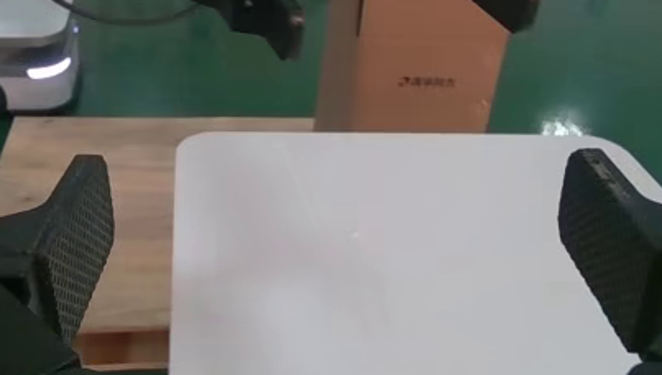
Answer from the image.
Operator: Compute the depth of pixel (x=582, y=33) in camera coordinates. Measure in millimeters.
Robot: 1997 mm
Operator: Estimate depth: pixel (x=628, y=96). Measure in millimeters.
Robot: 1743 mm
Operator: Camera distance of pixel (x=373, y=265)? Measure in millimeters.
Robot: 691 mm
Operator: How far from the camera would you say pixel (x=186, y=102) is? Measure in millimeters.
Robot: 1620 mm
Operator: If I'm looking through this camera, how far away is pixel (x=119, y=321)? Measure in millimeters.
Robot: 640 mm
Operator: How far is pixel (x=628, y=96) away from pixel (x=546, y=263)? Measure in millimeters.
Robot: 1193 mm
Operator: How much distance separates the camera from pixel (x=592, y=356)? Measure in millimeters.
Robot: 622 mm
Operator: Say how far pixel (x=373, y=265) is from pixel (x=592, y=356). Measure in millimeters.
Robot: 203 mm
